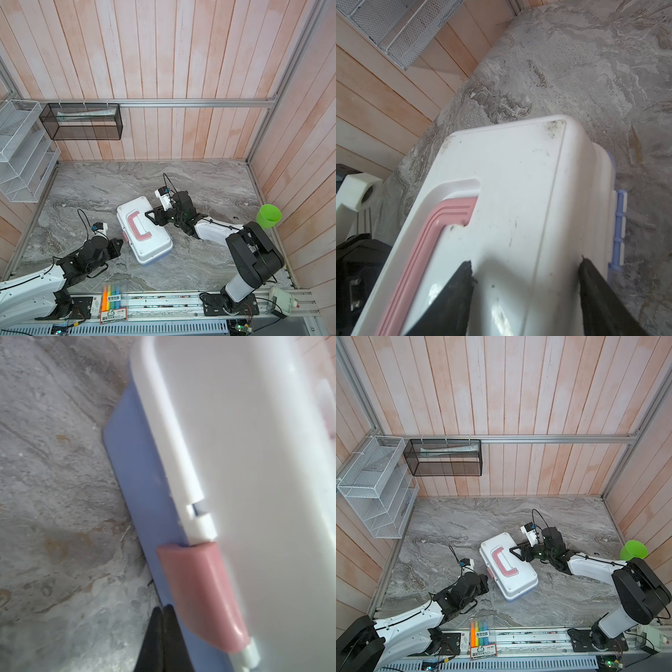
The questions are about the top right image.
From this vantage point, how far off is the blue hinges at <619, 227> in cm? 12.5 cm from the camera.
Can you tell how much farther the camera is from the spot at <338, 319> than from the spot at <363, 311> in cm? The spot at <338, 319> is farther by 5.2 cm.
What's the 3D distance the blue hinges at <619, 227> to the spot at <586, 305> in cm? They're about 6.5 cm apart.
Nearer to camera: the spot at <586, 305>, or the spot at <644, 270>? Closer: the spot at <586, 305>
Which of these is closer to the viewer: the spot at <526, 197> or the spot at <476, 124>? It's the spot at <526, 197>.
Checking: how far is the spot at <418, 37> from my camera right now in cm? Around 44.3 cm.
